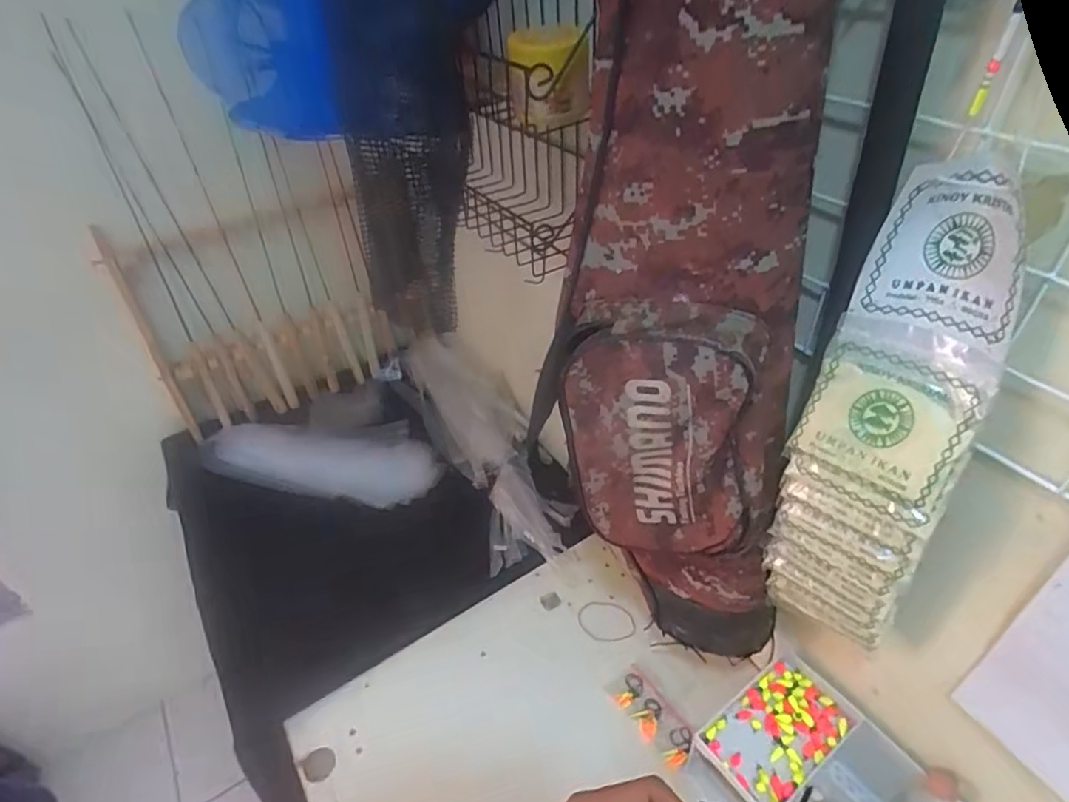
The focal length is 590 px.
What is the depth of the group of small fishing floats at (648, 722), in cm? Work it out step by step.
Endpoints: (619, 677), (688, 758)
Real span ≈ 12.0 cm
Span in pixels = √((688 − 619)² + (758 − 677)²) = 106 px
Depth = focal length × real span / span in pixels = 590 × 12.0 / 106 = 66.8 cm
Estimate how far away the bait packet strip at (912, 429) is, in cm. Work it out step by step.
Endpoints: (1002, 156), (806, 616)
Real span ≈ 34.7 cm
Span in pixels = √((1002 − 806)² + (616 − 156)²) = 500 px
Depth = focal length × real span / span in pixels = 590 × 34.7 / 500 = 40.9 cm
